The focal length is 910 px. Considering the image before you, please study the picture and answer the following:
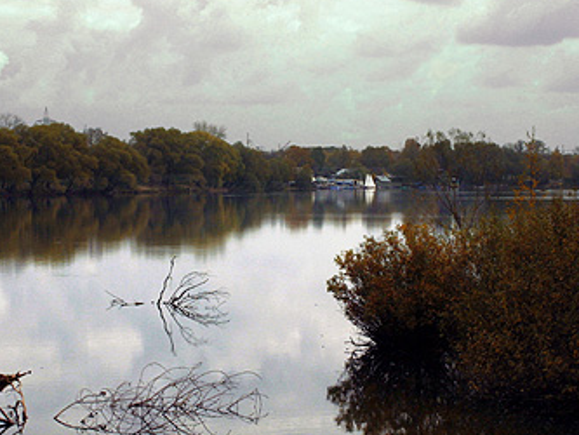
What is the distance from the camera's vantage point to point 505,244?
16805 mm

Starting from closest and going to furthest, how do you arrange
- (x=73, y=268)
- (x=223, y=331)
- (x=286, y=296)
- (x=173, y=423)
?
(x=173, y=423)
(x=223, y=331)
(x=286, y=296)
(x=73, y=268)

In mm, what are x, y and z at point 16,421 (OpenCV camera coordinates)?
(-4400, 3294, 14529)

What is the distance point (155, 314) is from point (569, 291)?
13.8 meters

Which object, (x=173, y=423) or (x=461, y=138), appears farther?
(x=461, y=138)

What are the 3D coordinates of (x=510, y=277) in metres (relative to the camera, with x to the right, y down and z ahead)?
(3.76, 1.02, 15.79)

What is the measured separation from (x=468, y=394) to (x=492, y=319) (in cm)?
163

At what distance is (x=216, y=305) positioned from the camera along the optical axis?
2732 cm

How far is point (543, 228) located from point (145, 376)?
8060mm

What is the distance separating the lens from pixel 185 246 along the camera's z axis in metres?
47.1

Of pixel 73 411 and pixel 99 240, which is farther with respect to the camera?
pixel 99 240

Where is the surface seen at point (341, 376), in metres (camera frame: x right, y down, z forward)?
(1.04, 3.20, 18.46)

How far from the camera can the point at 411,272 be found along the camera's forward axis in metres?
19.0

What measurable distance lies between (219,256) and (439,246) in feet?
78.0

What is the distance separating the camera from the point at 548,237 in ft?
51.8

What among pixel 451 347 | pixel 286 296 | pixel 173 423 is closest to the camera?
pixel 173 423

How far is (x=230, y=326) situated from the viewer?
24.2m

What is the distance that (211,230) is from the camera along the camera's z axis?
59497 millimetres

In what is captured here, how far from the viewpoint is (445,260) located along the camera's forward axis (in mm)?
18620

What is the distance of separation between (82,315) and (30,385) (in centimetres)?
764

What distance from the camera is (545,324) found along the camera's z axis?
14541mm

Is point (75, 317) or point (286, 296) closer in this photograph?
point (75, 317)

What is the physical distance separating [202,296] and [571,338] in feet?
51.3
